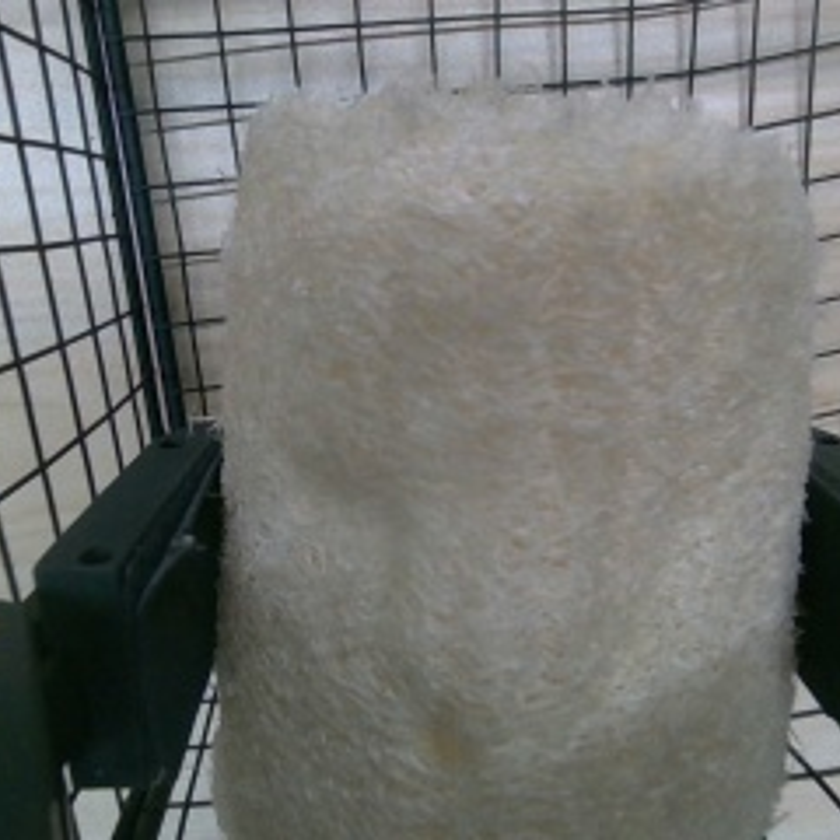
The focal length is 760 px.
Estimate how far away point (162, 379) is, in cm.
15.0
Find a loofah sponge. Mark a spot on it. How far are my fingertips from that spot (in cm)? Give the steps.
Where the fingertips would meet: pixel (481, 470), depth: about 11.4 cm
Loofah sponge: pixel (523, 260), depth: about 6.3 cm
Forward = object depth - fingertip depth = 6.3 - 11.4 = -5.1 cm
Right of the fingertips: about -0.1 cm
Down from the fingertips: about -2.1 cm
Total distance = sqrt(forward^2 + right^2 + down^2) = sqrt((-5.1)^2 + (-0.1)^2 + (-2.1)^2) = 5.5 cm
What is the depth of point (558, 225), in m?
0.063
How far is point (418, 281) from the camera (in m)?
0.064
